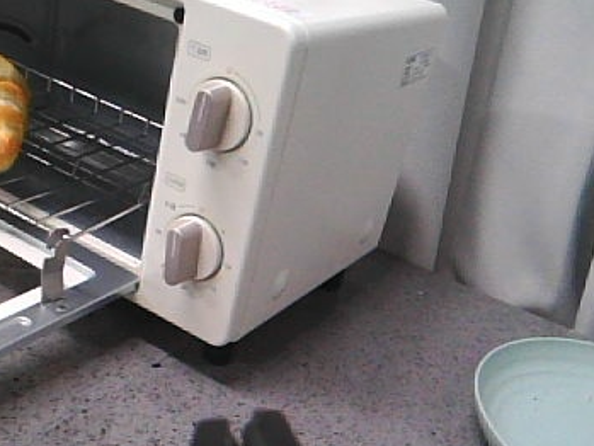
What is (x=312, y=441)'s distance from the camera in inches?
17.35

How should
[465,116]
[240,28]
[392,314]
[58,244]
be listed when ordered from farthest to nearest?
1. [465,116]
2. [392,314]
3. [58,244]
4. [240,28]

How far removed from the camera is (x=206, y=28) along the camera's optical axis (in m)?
0.401

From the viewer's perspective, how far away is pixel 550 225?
2.122 ft

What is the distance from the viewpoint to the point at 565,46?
606mm

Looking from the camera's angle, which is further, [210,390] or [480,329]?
[480,329]

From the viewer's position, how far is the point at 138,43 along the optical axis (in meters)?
0.690

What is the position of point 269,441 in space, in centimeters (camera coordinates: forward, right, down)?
(10.1, -0.3, 2.7)

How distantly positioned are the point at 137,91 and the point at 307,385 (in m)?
0.326

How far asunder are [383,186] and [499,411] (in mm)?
163

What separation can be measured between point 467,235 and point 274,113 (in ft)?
1.096

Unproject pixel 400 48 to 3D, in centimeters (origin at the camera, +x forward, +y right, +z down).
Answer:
(49.0, 6.0, -10.0)

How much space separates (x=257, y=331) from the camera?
1.745ft

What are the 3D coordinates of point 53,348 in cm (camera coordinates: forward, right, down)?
(46.1, -13.7, 7.1)

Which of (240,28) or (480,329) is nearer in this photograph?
(240,28)

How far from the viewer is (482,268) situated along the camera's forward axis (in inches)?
26.96

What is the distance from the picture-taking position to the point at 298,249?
0.479m

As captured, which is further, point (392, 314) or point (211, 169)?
point (392, 314)

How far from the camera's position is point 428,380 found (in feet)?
1.721

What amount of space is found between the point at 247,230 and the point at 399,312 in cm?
21.3

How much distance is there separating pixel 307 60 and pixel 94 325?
20.9 cm

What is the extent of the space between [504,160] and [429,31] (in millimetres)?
167

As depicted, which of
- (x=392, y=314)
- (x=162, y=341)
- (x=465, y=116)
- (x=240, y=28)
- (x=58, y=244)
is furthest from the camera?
(x=465, y=116)
